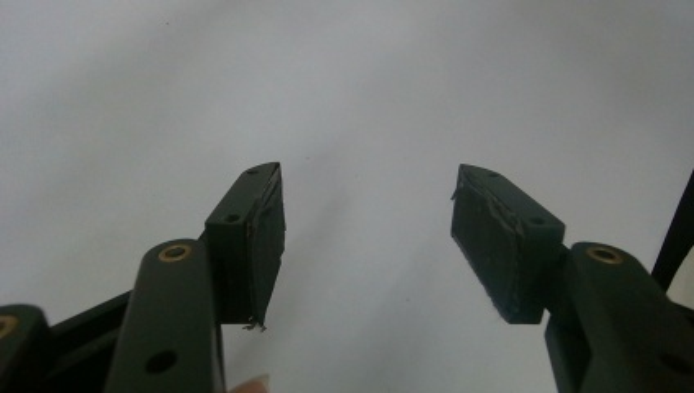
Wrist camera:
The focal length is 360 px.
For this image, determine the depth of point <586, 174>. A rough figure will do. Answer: Maybe 21 centimetres.
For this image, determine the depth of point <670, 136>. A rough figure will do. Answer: Maybe 24 centimetres.
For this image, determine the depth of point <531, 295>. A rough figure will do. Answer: Maybe 8 centimetres.
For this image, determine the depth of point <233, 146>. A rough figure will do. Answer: Maybe 16 centimetres.
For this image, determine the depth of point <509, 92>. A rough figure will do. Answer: Maybe 21 centimetres.
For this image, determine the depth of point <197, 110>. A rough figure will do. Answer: Maybe 16 centimetres.
